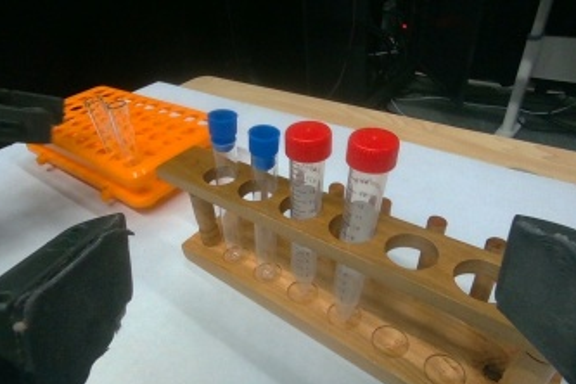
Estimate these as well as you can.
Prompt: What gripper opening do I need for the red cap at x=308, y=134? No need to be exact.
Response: 2 cm

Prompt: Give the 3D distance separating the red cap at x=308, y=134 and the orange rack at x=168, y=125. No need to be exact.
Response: 26 cm

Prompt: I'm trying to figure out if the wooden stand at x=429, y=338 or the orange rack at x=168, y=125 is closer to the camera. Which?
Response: the wooden stand

